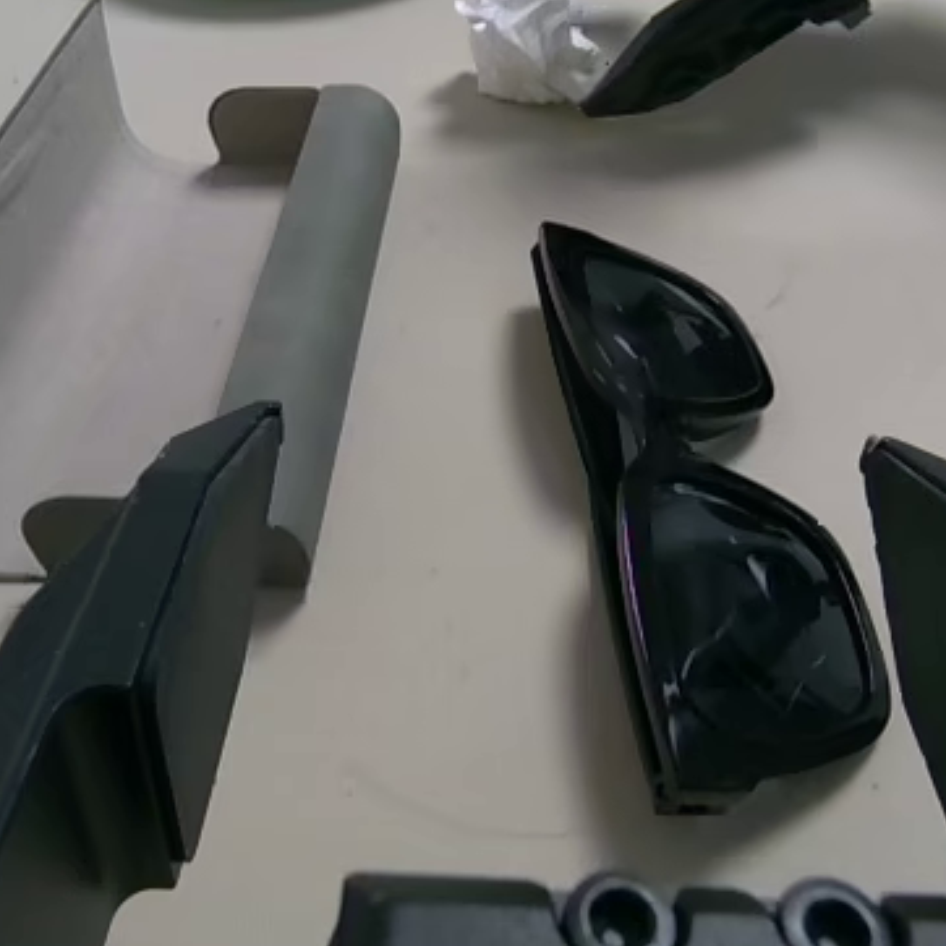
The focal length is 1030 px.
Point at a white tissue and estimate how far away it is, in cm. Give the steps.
Position in the image: (531, 58)
Edges: (473, 58), (578, 28)
Apparent span = √((578 − 473)² + (58 − 28)²) = 109 px
Actual span ≈ 3.6 cm
Depth = focal length × actual span / apparent span = 1030 × 3.6 / 109 = 34.0 cm
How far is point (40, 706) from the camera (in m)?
0.08
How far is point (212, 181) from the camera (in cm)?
31.5
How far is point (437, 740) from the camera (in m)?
0.19
